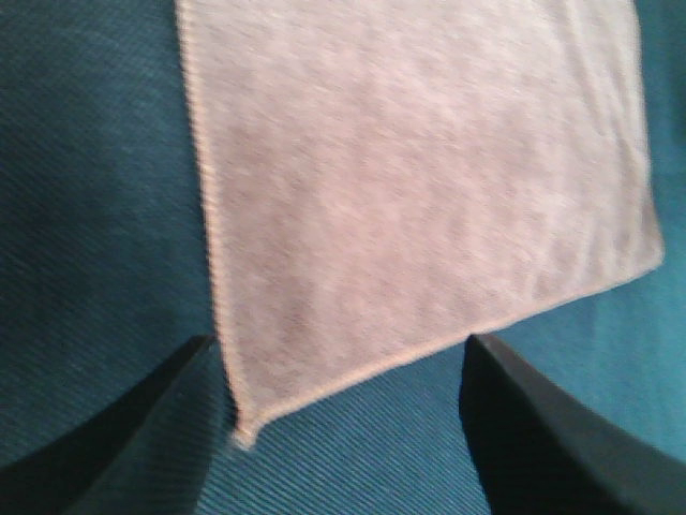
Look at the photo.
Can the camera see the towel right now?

yes

